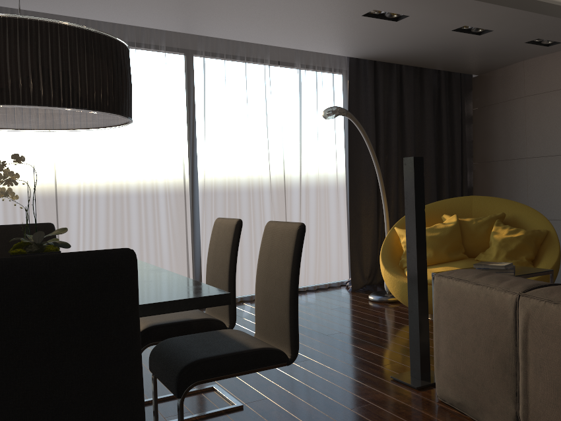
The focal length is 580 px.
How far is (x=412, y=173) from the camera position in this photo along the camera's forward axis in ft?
10.4

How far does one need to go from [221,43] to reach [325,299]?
9.05 feet

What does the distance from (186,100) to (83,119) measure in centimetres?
322

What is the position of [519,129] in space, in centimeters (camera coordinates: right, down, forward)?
(273, -93, 634)

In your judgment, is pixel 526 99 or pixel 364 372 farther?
pixel 526 99

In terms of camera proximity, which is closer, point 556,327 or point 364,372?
point 556,327

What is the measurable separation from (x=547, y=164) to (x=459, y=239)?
1919 mm

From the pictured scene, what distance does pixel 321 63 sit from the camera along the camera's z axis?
646 centimetres

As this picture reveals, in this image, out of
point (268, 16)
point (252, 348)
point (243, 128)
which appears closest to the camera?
point (252, 348)

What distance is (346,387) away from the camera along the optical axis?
323 centimetres

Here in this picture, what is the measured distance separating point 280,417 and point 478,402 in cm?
96

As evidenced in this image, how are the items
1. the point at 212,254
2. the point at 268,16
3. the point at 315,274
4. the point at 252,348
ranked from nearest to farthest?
the point at 252,348
the point at 212,254
the point at 268,16
the point at 315,274

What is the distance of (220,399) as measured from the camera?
126 inches

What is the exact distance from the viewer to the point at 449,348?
2.68m

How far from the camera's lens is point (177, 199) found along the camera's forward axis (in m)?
5.64

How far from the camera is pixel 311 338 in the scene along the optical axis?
14.3ft

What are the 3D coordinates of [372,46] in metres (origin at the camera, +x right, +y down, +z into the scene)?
(0.90, -1.61, 5.60)

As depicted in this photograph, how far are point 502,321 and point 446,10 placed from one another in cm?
300

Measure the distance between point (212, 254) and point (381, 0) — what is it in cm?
232

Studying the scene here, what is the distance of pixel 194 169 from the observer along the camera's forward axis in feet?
18.9

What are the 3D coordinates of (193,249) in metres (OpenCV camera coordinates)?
(-0.82, 0.37, 5.75)

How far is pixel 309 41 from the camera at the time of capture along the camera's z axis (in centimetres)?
541

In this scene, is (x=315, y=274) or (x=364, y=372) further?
(x=315, y=274)
